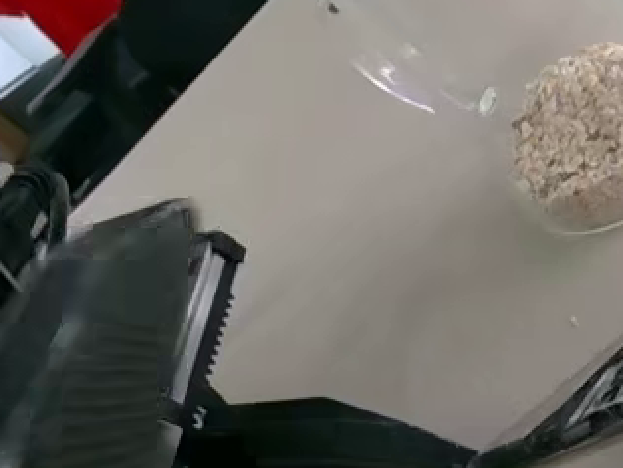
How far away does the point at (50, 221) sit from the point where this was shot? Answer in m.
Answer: 0.188
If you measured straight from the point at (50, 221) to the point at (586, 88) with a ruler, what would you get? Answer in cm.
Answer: 13.9
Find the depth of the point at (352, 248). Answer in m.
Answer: 0.302
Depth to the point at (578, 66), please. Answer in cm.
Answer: 20.1
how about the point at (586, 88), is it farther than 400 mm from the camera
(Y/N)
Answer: N
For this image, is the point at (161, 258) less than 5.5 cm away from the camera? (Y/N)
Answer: N
